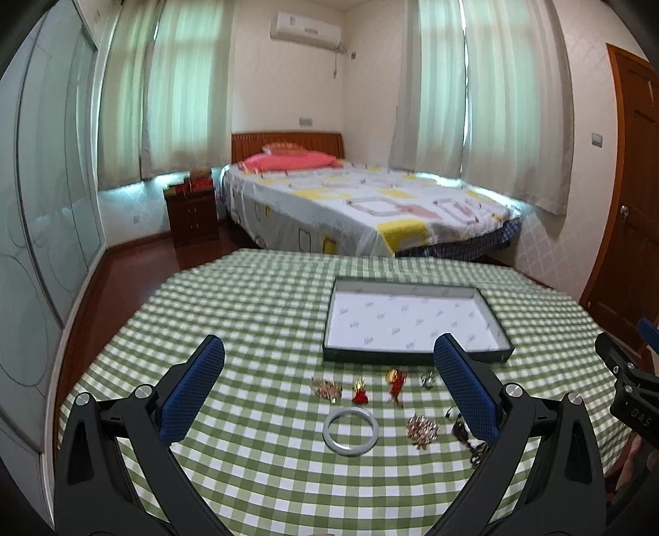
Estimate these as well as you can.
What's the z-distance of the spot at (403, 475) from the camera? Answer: 20.6 centimeters, roughly.
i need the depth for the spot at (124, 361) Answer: Around 31.3 centimeters.
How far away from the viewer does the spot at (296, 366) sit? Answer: The camera is 36.3 centimeters from the spot at (296, 366).
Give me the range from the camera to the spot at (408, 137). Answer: About 201.2 centimeters.
